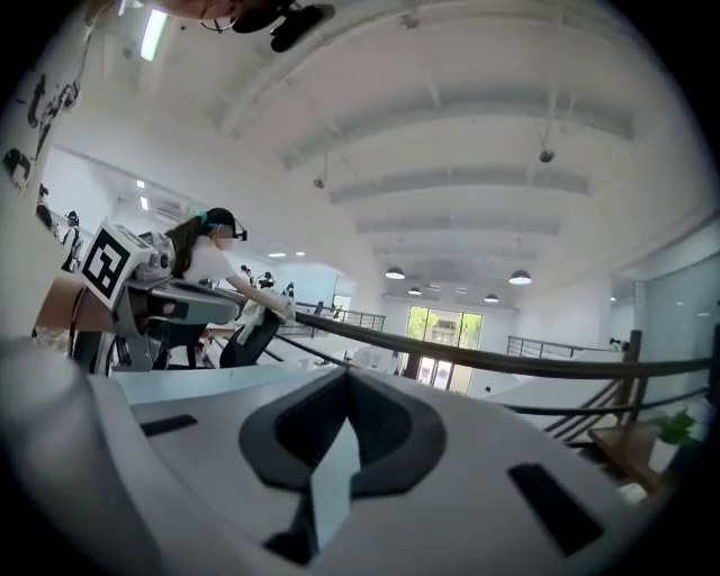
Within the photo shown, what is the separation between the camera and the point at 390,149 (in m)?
2.589

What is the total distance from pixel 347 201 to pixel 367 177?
958mm

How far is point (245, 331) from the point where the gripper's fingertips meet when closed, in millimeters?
1137

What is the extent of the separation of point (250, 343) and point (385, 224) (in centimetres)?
483.2

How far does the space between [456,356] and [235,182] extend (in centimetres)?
395.5

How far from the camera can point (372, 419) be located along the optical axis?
8.0cm

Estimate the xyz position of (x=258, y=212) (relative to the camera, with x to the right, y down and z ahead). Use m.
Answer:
(-1.987, -1.526, 3.116)

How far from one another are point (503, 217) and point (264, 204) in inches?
221.92

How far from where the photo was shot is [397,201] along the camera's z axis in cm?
395.0

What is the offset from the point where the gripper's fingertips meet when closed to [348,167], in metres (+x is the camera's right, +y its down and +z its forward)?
(-0.105, -2.498, 2.996)

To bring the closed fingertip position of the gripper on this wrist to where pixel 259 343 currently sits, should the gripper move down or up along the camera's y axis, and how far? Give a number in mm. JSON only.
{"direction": "down", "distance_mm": 300}

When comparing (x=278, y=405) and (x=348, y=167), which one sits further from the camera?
(x=348, y=167)

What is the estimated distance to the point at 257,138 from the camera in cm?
233.6

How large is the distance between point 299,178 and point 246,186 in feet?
3.970

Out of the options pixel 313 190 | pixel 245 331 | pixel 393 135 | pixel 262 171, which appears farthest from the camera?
pixel 313 190

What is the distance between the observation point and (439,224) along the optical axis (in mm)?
4229

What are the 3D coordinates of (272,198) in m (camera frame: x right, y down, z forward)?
(-1.746, -1.876, 3.246)

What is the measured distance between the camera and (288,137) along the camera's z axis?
2.419 meters

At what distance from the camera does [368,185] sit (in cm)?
357.9

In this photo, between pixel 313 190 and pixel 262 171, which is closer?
pixel 262 171

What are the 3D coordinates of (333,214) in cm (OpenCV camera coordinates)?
(-57.7, -203.8, 465.0)

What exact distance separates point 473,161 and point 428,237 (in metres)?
2.602

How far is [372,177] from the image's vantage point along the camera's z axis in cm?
333.3

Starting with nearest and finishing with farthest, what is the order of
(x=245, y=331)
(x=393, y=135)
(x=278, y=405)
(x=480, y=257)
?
(x=278, y=405) → (x=245, y=331) → (x=393, y=135) → (x=480, y=257)

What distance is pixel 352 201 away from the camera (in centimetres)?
418.9

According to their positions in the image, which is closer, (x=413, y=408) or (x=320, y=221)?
(x=413, y=408)

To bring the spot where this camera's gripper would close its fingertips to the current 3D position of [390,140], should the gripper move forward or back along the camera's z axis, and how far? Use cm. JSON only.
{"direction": "forward", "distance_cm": 228.8}
